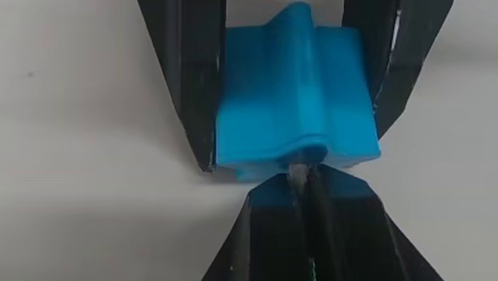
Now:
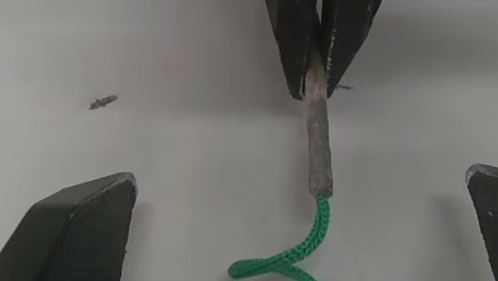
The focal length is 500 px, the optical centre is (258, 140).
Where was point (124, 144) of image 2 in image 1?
out of view
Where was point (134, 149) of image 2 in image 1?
out of view
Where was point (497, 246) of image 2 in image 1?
on the gripper
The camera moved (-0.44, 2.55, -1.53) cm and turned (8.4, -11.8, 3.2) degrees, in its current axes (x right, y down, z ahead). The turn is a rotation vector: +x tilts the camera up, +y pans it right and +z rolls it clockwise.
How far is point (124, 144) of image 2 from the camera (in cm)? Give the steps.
Match in image 1: out of view, so can't triangulate
Estimated depth ≈ 12.1 cm
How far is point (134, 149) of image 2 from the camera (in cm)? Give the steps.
Match in image 1: out of view, so can't triangulate
Estimated depth ≈ 12.0 cm
